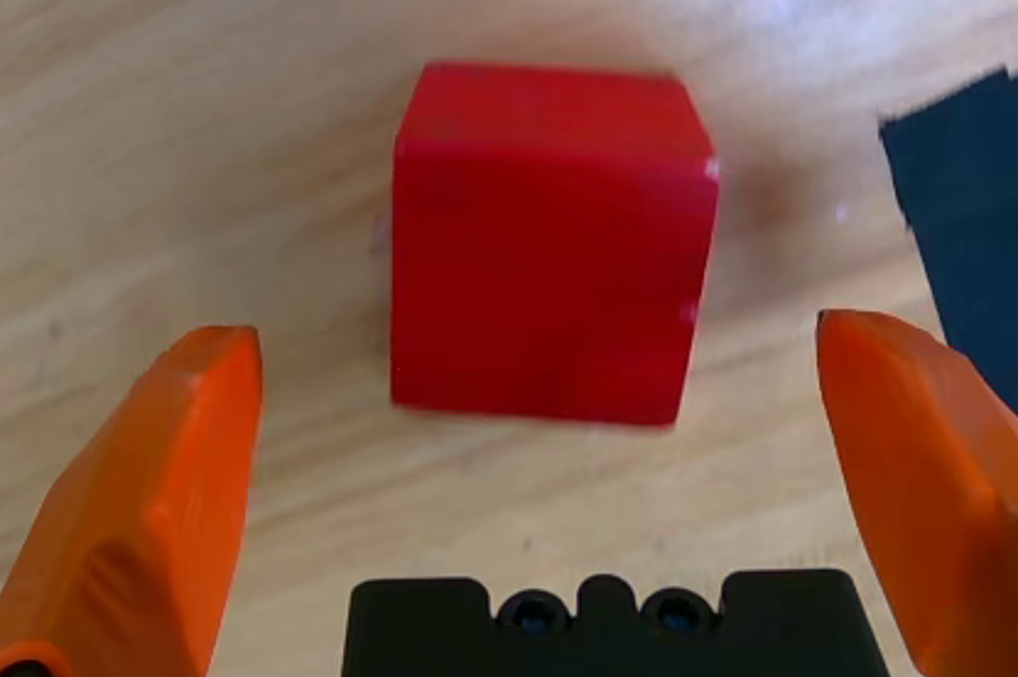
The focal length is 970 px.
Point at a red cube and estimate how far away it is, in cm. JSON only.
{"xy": [548, 241], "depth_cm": 12.1}
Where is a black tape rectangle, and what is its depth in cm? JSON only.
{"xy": [1009, 258], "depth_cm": 16.2}
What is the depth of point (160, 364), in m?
0.12
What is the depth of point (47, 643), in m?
0.08
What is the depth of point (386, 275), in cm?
17.1
